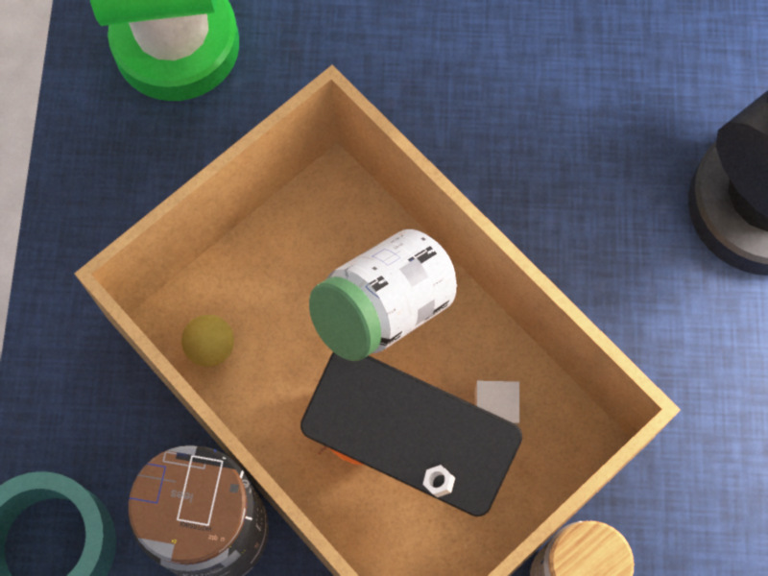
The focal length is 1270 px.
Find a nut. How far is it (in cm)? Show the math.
Location: (431, 477)
Edge pixels: (427, 469), (450, 492)
Size in pixels = √((450 − 427)² + (492 − 469)²) = 33 px
True size ≈ 2.4 cm
Distance from the camera = focal length × true size / size in pixels = 1270 × 2.4 / 33 = 92.4 cm
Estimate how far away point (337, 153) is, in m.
1.112
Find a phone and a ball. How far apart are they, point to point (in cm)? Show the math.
Phone: pixel (411, 430), depth ≈ 94.7 cm
Ball: pixel (207, 340), depth ≈ 101.6 cm
Gap across the image ≈ 17.4 cm
Depth gap = 101.6 − 94.7 = 6.9 cm
Total distance = √(gap across the image² + depth gap²) = √(17.4² + 6.9²) = 18.7 cm
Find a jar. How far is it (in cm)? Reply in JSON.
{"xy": [198, 514], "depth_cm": 87.5}
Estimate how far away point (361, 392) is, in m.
0.949
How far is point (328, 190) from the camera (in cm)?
110.1
